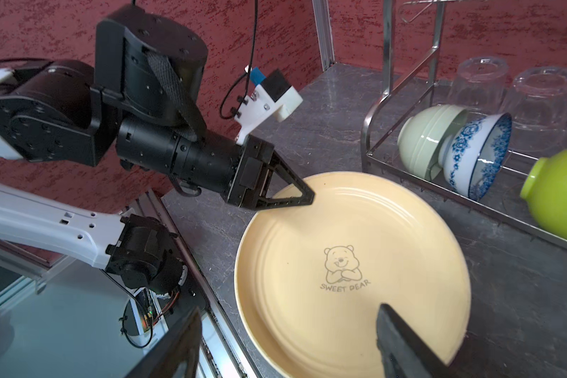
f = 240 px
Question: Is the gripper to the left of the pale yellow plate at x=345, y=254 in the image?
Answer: yes

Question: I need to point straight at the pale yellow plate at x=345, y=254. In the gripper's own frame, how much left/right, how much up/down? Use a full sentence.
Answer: In gripper coordinates, pointing the fingers straight at the pale yellow plate at x=345, y=254 calls for a shift of 6.4 centimetres to the right and 8.5 centimetres down.

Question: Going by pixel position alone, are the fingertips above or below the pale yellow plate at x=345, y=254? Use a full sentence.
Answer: The fingertips appear below the pale yellow plate at x=345, y=254 in the picture.

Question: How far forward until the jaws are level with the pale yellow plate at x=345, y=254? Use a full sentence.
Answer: For the fingertips to be even with the pale yellow plate at x=345, y=254, the arm must advance 12.7 centimetres.

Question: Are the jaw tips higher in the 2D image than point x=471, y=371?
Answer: Yes.

